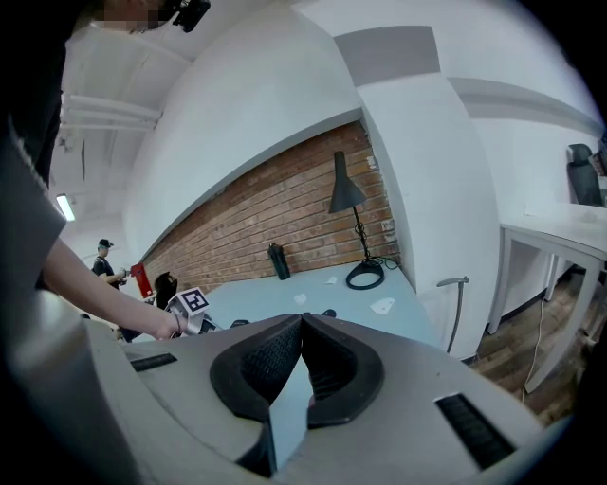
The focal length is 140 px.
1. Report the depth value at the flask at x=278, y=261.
Roughly 76.2 cm
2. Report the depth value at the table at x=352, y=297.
Roughly 42.4 cm
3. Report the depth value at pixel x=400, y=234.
Roughly 54.8 cm
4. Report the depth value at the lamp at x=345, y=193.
Roughly 44.3 cm
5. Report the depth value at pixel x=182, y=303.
Roughly 23.7 cm
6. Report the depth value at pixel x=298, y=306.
Roughly 47.6 cm
